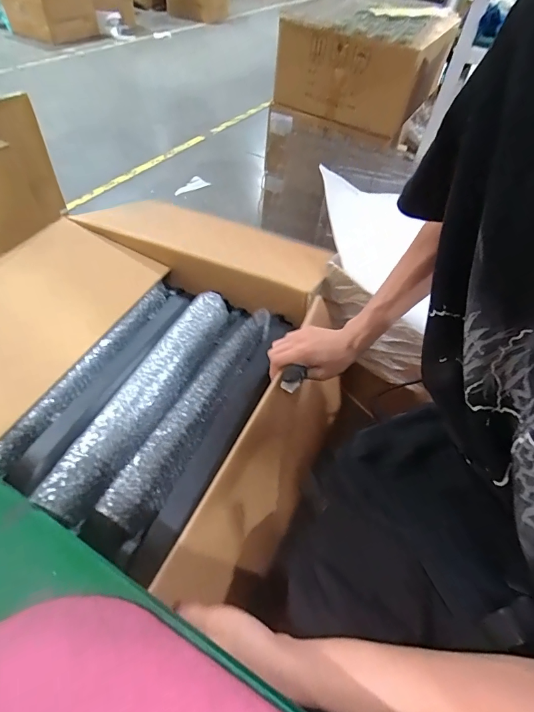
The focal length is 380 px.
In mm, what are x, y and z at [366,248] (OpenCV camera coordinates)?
(228, -245, 864)

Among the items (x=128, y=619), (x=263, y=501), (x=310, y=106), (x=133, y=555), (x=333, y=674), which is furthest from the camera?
(x=310, y=106)

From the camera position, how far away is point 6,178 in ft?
4.052

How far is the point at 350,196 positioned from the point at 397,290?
42.1 centimetres

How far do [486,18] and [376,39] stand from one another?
29.1 centimetres

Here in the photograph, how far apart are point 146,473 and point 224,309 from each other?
0.339 meters

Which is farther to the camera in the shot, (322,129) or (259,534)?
(322,129)

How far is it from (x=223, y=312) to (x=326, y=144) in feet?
3.176

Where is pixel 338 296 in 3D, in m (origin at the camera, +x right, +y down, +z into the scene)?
(0.139, -0.114, 0.732)

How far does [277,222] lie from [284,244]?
0.671m

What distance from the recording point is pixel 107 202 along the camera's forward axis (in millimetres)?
1892

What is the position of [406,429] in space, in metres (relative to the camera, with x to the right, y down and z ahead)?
(0.159, 0.084, 0.430)

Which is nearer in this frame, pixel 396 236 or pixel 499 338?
pixel 499 338

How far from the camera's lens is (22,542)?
185 mm

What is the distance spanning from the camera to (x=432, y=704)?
10.32 inches

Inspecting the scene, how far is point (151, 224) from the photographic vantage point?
0.823m

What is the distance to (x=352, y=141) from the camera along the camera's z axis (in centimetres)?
131.5

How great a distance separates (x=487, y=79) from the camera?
0.267 metres

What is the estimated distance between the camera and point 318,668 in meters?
0.291

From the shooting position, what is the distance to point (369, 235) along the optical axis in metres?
0.859

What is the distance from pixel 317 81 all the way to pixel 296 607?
1.477 meters

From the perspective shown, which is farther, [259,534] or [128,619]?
[259,534]

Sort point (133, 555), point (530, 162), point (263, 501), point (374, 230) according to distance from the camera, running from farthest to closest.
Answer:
point (374, 230) → point (263, 501) → point (133, 555) → point (530, 162)
